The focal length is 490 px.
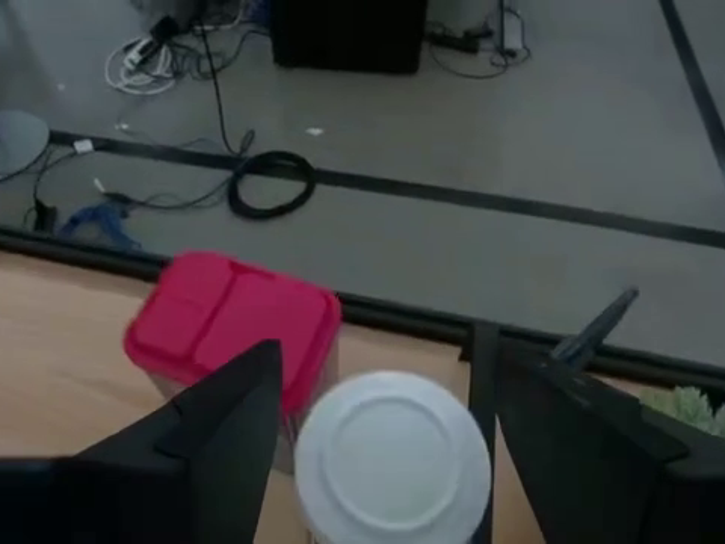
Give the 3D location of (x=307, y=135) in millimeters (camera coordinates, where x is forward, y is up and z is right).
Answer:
(1791, 500, -204)

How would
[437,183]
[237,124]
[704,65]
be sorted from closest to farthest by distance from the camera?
[437,183] < [237,124] < [704,65]

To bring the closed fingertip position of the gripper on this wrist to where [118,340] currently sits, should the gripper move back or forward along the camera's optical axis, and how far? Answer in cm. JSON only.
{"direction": "forward", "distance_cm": 13.6}

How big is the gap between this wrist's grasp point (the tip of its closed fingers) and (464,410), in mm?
27

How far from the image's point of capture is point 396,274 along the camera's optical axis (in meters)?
1.43

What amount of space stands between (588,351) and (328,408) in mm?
328

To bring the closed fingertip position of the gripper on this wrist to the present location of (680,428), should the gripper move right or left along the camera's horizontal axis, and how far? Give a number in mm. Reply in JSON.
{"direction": "right", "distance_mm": 37}

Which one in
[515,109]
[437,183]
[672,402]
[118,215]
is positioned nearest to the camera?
[672,402]

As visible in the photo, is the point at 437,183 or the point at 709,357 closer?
the point at 709,357

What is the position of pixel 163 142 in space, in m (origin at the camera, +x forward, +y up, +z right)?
(1.732, 0.465, -0.717)

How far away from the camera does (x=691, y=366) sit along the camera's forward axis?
0.39 m

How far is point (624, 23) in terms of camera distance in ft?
7.88

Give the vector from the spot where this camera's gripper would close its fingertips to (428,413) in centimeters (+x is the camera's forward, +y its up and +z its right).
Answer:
(1.0, -1.5, 1.0)

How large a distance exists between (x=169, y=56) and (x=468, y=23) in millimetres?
1358

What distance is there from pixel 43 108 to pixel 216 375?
2230 millimetres

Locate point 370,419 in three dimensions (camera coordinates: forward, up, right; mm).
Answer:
(119, -36, 2)

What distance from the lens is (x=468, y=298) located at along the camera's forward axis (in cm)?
139.4

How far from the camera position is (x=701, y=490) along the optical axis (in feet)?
0.17

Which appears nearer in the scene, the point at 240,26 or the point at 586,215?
the point at 586,215

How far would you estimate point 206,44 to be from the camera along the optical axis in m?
2.11

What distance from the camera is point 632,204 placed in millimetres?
1659

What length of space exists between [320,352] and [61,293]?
0.18 meters

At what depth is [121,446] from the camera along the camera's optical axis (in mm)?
58

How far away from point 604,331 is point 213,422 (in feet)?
1.28

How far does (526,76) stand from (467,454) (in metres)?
2.26

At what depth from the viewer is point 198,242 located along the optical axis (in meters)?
1.47

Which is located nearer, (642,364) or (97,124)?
(642,364)
